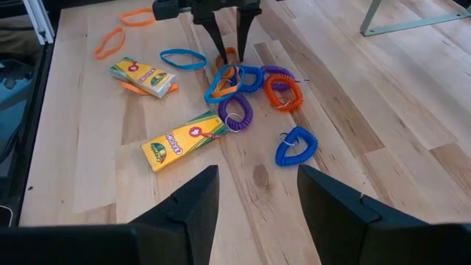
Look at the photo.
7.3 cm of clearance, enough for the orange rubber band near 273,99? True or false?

True

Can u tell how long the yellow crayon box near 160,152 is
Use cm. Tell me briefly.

Maybe 9.5 cm.

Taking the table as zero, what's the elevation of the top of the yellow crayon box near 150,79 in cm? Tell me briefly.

Its top is 1.6 cm up.

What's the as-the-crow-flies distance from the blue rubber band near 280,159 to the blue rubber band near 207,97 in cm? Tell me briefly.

Straight line: 12.9 cm.

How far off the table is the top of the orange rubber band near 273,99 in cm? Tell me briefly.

Its top is 1.6 cm up.

